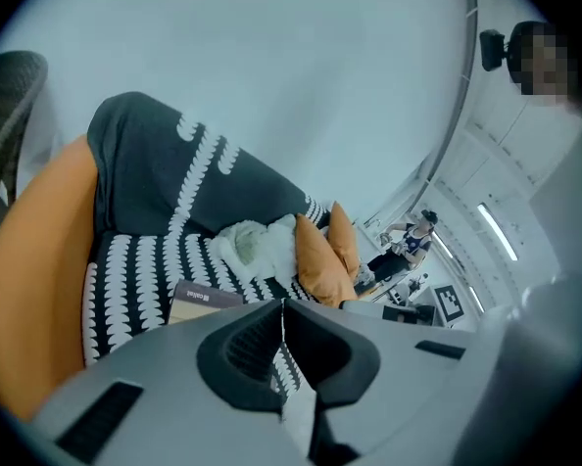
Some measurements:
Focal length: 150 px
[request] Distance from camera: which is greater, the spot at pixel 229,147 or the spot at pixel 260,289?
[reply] The spot at pixel 260,289
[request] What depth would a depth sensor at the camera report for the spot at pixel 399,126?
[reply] 76.6 centimetres
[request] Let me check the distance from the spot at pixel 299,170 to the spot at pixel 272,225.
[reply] 28.3 centimetres
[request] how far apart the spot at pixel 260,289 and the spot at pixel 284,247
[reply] 21.1 centimetres
